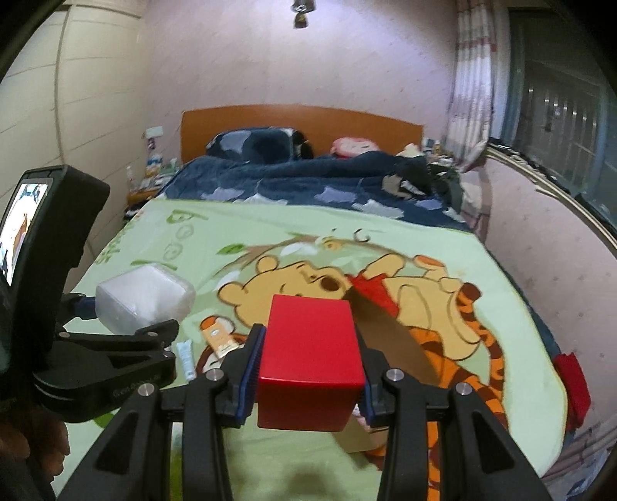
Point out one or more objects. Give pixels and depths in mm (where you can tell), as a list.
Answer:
- tub (144,302): 149 mm
- pale tube (185,358): 432 mm
- dark blue duvet (308,181): 1248 mm
- red box (312,354): 85 mm
- red cloth (570,381)
- cardboard box (389,343): 378 mm

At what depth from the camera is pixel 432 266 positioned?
2.466 feet

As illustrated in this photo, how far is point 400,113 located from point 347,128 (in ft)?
1.66

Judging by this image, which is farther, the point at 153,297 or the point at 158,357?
the point at 153,297

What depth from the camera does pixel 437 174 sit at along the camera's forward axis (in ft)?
4.89

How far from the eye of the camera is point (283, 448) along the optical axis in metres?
0.32

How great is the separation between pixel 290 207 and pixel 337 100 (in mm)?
1156

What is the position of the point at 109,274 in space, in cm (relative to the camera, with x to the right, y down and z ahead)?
(-64.6, 2.7, 59.1)

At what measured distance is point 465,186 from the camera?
48.68 inches

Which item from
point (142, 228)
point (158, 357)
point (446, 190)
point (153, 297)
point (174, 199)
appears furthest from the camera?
point (446, 190)

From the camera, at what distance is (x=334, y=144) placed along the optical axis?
1.53 m

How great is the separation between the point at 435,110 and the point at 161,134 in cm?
232.0

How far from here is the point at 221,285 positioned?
619mm

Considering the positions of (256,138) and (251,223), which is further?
(256,138)

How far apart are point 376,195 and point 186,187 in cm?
104.8

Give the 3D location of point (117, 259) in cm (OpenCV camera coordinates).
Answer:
(-66.1, -2.3, 64.8)

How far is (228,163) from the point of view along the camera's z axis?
1.47m

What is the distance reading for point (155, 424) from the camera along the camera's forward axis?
50 millimetres
